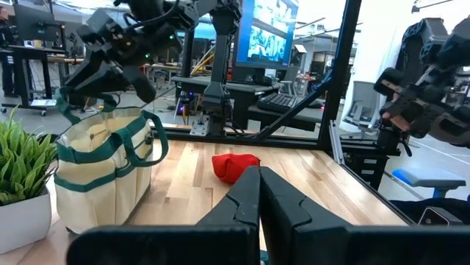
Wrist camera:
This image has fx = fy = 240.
What's the horizontal offset of the bag at pixel 105,143 from the tool tip in this view? In centimetres, please. Tell me briefly.
=> 16.5 centimeters left or so.
What's the range from the camera to the bag at pixel 105,143? In centimetres, please. Tell me briefly.
=> 27.7 centimeters from the camera.
